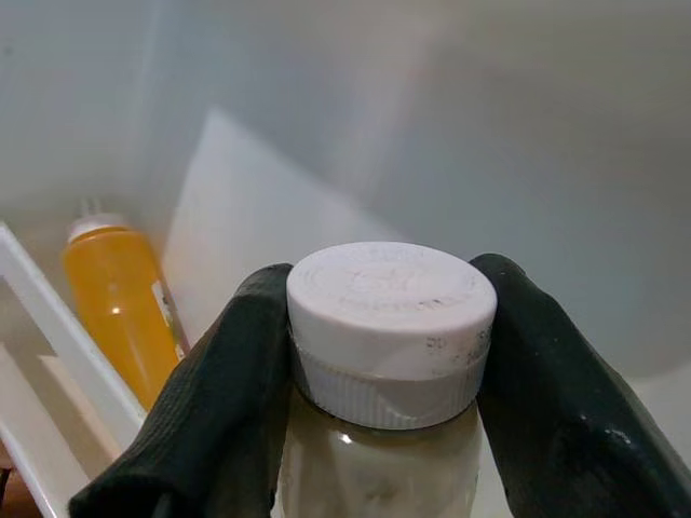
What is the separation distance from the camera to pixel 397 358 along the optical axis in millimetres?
64

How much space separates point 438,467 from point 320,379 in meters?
0.026

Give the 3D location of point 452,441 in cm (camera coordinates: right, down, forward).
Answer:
(1.9, 3.2, 7.4)

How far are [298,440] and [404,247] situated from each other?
4.4 centimetres

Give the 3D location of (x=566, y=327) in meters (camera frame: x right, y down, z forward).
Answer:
(0.035, 0.011, 0.067)

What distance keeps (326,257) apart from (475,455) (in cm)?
4.7

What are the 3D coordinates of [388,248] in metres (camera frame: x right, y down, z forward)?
(0.010, -0.001, 0.093)

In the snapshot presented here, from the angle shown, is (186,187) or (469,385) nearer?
(469,385)

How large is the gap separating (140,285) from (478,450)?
0.795ft

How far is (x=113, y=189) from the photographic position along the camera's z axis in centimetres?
28.8

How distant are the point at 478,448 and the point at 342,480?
0.088 feet

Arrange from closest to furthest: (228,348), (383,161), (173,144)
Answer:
(228,348), (383,161), (173,144)

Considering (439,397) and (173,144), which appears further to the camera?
(173,144)

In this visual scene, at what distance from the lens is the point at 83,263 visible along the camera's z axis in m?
0.267

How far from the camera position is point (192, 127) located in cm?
26.7

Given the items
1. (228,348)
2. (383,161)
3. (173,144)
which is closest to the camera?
(228,348)

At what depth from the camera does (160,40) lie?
25.6 cm

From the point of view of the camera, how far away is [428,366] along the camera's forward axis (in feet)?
0.212

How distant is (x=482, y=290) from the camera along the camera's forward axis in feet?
0.246

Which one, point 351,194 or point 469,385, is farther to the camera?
point 351,194

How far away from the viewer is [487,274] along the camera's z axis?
0.273 feet

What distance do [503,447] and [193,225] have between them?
0.244 metres

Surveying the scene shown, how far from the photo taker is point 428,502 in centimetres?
7.5
